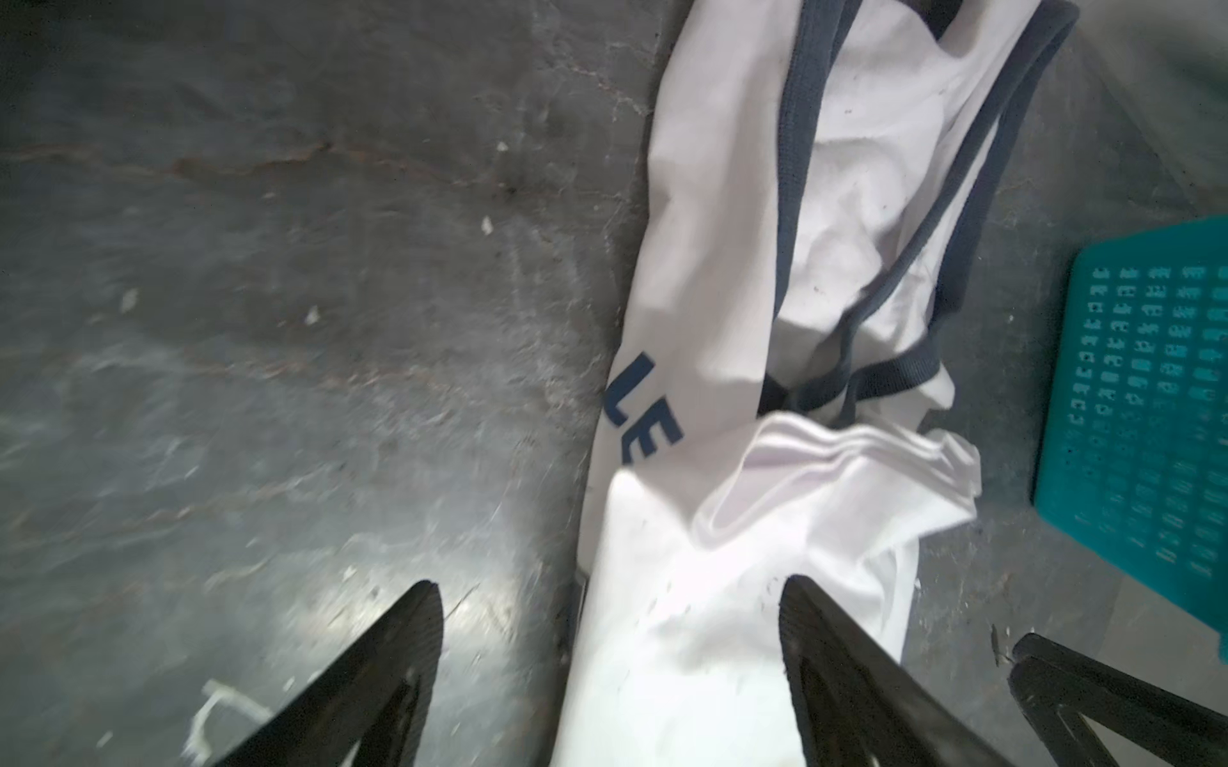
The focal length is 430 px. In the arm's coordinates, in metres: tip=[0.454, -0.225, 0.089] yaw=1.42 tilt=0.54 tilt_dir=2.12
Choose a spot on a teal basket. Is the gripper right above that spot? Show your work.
Teal basket: at (1123, 379)
Going straight down, the gripper lands at: (524, 489)
Error right in the image: about 0.371 m
Error up in the image: about 0.021 m
Image right, in the arm's axes = (cos(yaw), sin(yaw)) = (cos(1.42), sin(1.42)) = (0.150, 0.989)
Image up, in the arm's axes = (-sin(yaw), cos(yaw)) = (-0.989, 0.150)
Move = error right * image right + error up * image up = 0.371 * (0.150, 0.989) + 0.021 * (-0.989, 0.150) = (0.035, 0.370) m
Goal = tip + move = (0.454, -0.225) + (0.035, 0.370) = (0.489, 0.145) m
Distance to move = sqrt(0.035^2 + 0.370^2) = 0.372 m
Lined up (within 0.02 m)? 0.372 >= 0.02, so no
